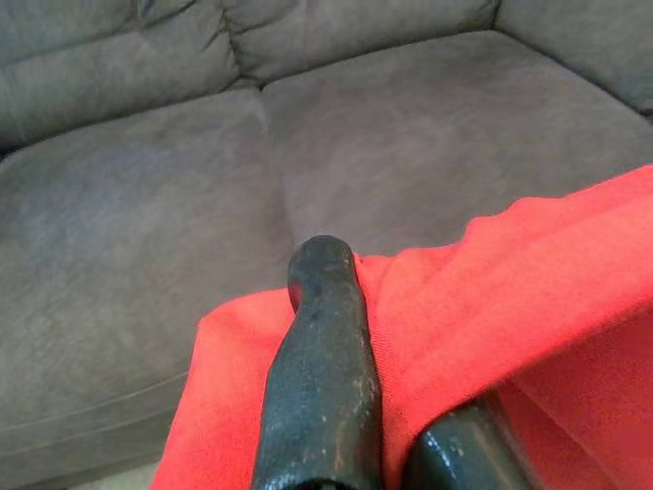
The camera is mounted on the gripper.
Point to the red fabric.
<531, 296>
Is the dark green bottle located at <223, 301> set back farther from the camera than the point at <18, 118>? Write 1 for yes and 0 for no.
The camera can't see the dark green bottle from here.
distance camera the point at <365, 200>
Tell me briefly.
It's about 488 mm away.
